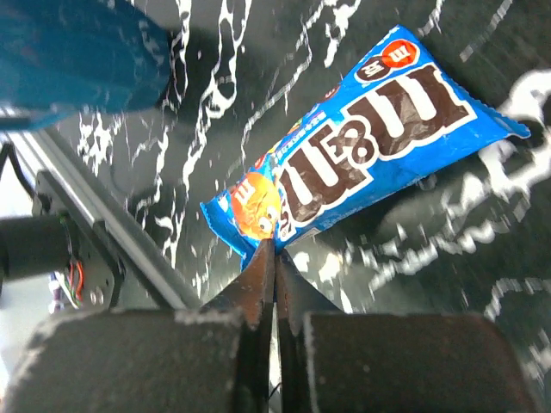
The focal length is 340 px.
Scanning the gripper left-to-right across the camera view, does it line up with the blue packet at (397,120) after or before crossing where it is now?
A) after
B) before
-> A) after
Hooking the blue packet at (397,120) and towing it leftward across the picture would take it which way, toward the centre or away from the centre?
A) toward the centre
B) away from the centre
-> A) toward the centre
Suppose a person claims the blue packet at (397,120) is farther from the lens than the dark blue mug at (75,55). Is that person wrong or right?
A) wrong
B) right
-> A) wrong
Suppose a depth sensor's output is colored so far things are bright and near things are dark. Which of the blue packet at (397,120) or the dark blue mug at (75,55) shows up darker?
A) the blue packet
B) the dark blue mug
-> A) the blue packet
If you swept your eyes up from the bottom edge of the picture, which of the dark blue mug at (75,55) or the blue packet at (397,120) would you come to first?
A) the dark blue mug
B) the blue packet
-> B) the blue packet
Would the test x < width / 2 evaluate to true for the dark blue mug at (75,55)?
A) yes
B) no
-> A) yes
